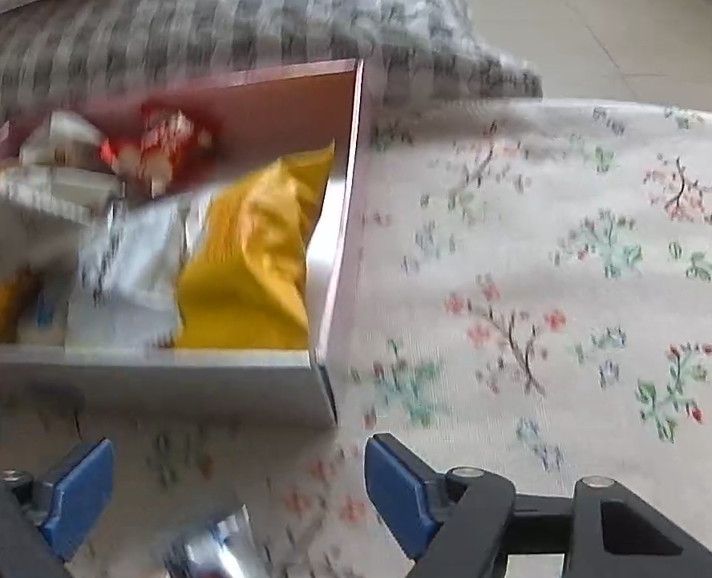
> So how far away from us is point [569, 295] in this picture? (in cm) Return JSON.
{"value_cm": 26.3}
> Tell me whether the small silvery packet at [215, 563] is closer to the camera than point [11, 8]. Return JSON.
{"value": true}
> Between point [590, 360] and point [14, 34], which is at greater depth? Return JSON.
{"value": "point [14, 34]"}
